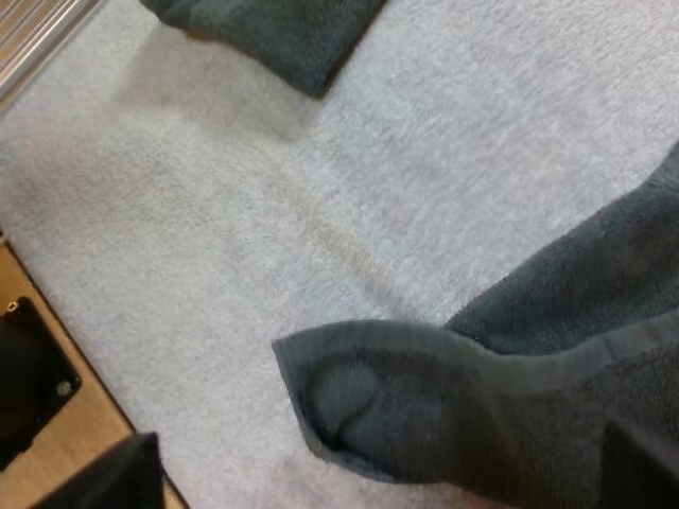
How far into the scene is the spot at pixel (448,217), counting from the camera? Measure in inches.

Approximately 12.4 inches

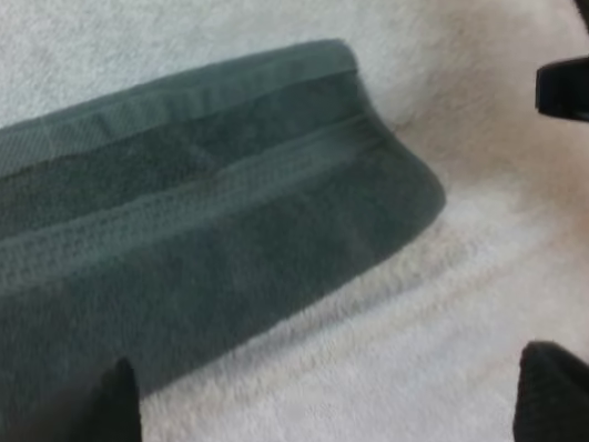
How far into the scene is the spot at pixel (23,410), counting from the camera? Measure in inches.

Approximately 11.3 inches

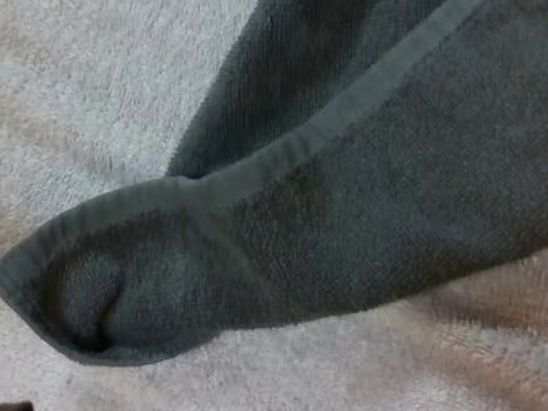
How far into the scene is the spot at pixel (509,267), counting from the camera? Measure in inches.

Approximately 11.7 inches

